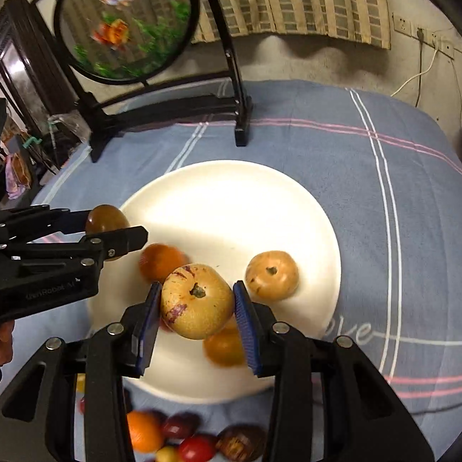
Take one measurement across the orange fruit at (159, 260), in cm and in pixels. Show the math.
Actual size ≈ 4.0 cm
Edges: (142, 275), (176, 248)
Size in pixels = √((176 - 142)² + (275 - 248)²) = 43 px
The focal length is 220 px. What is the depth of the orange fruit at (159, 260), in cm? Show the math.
Distance = focal length × actual size / size in pixels = 220 × 4.0 / 43 = 20.5 cm
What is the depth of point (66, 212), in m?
0.157
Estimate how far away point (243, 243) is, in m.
0.220
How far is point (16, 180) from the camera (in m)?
1.448
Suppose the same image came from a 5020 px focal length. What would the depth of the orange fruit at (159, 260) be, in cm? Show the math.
Distance = focal length × actual size / size in pixels = 5020 × 4.0 / 43 = 467.0 cm
